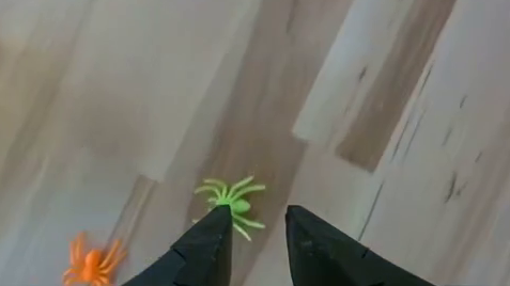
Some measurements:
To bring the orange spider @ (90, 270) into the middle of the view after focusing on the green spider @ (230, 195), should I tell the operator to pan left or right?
left
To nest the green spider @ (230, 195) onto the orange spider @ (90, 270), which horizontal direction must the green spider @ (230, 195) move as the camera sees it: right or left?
left
